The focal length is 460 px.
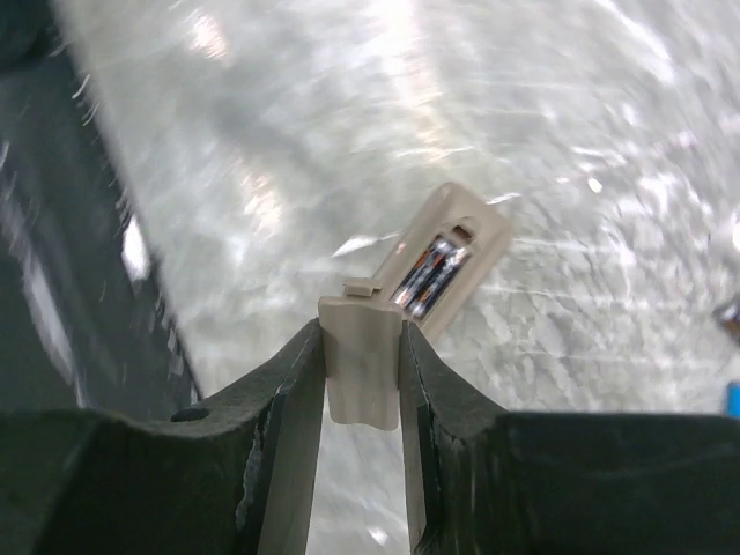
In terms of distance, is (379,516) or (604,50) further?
(379,516)

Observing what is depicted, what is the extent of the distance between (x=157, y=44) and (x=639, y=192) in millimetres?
284

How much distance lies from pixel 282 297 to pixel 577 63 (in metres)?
0.211

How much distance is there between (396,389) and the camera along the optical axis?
0.145 m

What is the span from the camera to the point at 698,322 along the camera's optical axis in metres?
0.262

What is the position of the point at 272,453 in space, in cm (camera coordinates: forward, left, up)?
(7.3, 1.7, -2.9)

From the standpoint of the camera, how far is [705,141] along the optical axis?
25.2 cm

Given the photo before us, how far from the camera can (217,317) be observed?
0.266m

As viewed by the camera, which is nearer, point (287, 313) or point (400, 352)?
point (400, 352)

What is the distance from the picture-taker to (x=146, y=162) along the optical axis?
0.258 meters

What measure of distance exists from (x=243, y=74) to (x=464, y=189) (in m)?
0.138

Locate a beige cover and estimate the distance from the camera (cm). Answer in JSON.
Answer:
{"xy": [361, 383], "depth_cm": 14.4}

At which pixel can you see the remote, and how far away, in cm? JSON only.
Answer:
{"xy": [463, 237], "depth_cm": 23.8}

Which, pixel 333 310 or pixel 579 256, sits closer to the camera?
pixel 333 310

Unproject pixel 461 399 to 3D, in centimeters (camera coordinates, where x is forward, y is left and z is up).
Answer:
(8.4, -1.5, -2.3)

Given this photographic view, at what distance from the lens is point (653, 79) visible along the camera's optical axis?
250 mm

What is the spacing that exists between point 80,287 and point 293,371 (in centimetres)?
22.7

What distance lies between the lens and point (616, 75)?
0.819 feet

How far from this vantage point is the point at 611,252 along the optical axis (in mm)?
259
